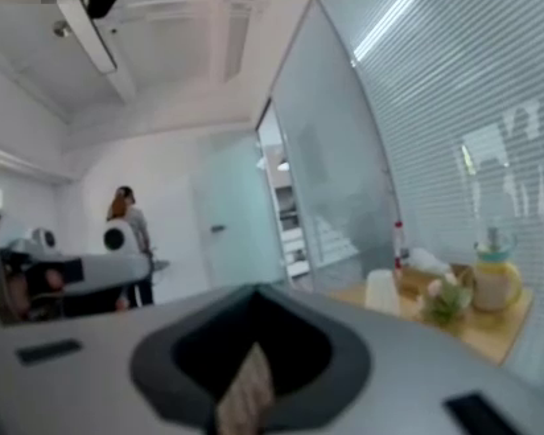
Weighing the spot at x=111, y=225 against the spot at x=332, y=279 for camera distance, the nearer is the spot at x=111, y=225.
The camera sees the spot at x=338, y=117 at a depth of 1.06 m.
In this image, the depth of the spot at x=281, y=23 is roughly 1.20 m.
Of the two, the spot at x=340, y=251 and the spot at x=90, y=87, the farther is the spot at x=90, y=87.
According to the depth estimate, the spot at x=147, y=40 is 1.66 m from the camera.
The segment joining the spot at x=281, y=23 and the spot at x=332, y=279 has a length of 2.15 m.
